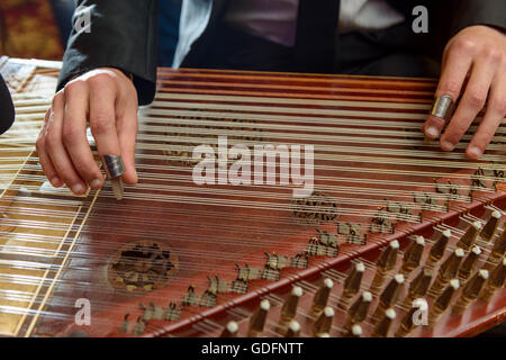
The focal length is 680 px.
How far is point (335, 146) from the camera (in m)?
0.80
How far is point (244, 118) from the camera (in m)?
0.84
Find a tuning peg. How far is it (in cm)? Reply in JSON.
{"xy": [385, 264], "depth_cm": 66.5}
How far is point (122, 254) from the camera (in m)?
0.70
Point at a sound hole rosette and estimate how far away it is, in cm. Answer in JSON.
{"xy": [142, 267], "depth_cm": 68.5}
